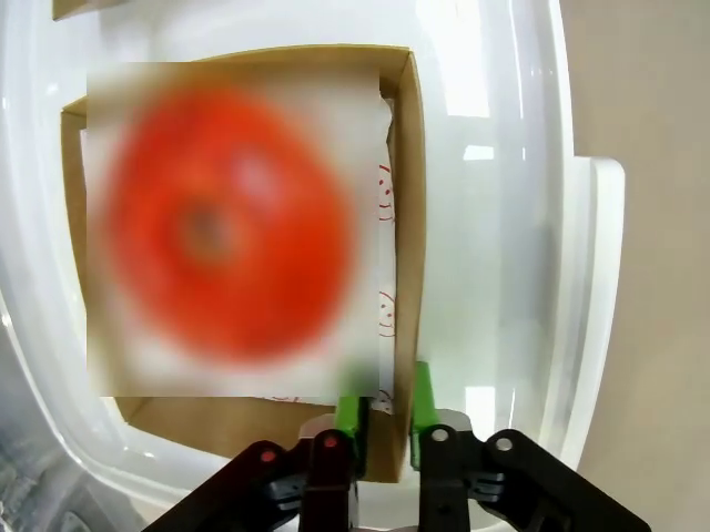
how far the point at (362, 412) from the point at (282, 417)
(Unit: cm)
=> 5.4
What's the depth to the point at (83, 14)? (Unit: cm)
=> 13.1
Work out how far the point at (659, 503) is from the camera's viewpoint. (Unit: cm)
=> 15.8
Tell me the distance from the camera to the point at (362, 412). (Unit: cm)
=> 12.2
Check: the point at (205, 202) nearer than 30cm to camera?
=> yep
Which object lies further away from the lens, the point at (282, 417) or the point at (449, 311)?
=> point at (282, 417)
